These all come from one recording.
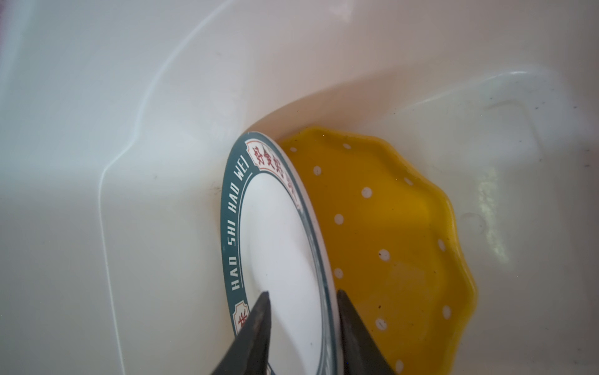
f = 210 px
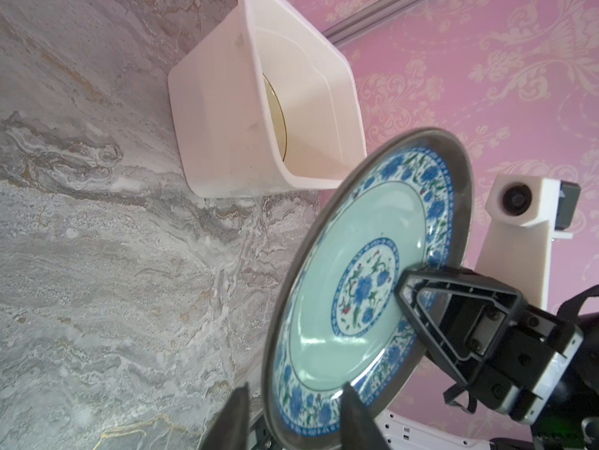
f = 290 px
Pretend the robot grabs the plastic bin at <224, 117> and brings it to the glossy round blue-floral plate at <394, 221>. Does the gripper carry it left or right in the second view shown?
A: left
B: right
B
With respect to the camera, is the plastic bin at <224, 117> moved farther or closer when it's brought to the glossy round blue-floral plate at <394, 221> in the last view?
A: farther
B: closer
B
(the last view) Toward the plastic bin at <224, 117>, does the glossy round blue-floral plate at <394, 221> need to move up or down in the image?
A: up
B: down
A
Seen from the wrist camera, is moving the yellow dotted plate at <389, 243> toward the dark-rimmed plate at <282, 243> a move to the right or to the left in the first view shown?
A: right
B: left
B
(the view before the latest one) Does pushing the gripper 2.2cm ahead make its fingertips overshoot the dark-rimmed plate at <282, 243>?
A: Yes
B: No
B
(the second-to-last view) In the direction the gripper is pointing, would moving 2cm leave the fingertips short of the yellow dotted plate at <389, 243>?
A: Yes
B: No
A
